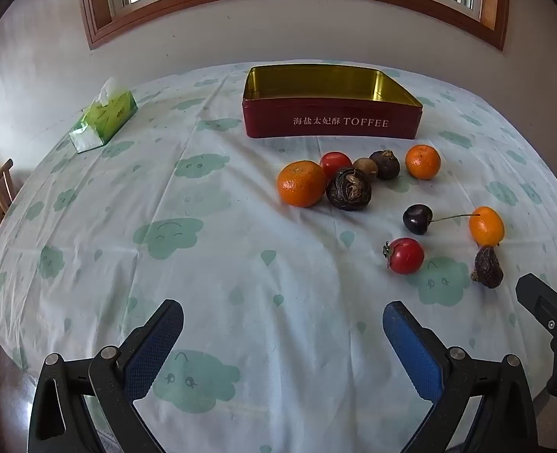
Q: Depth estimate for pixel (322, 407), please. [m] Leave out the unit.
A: 0.109
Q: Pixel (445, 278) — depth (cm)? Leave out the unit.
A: 15.5
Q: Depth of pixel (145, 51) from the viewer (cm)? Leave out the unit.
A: 56.2
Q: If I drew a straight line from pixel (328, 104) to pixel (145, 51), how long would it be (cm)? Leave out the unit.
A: 78.1
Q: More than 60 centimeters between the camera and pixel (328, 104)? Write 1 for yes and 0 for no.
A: 0
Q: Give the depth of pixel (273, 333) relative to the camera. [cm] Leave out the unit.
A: 14.1
